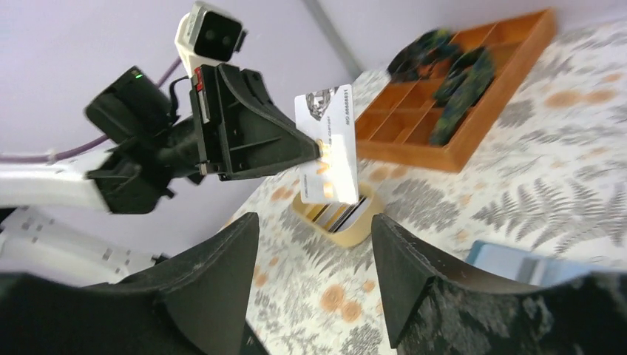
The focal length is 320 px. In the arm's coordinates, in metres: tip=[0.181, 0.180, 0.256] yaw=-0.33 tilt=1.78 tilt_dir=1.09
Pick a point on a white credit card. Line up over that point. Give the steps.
White credit card: at (325, 116)
Where the gripper would land: below the image
Offset right in the image ≈ 0.007 m
Offset up in the image ≈ 0.109 m
Image right, in the arm's axes = (cos(yaw), sin(yaw)) = (cos(-0.33), sin(-0.33)) = (0.946, -0.324)
Image up, in the arm's axes = (-sin(yaw), cos(yaw)) = (0.324, 0.946)
Move = offset right × image right + offset up × image up = 0.007 × (0.946, -0.324) + 0.109 × (0.324, 0.946) = (0.042, 0.101) m
Goal = tip + move = (0.181, 0.180) + (0.042, 0.101) = (0.223, 0.281) m
Distance to move = √(0.042² + 0.101²) = 0.109 m
Already lined up (within 0.02 m)? 0.109 ≥ 0.02, so no
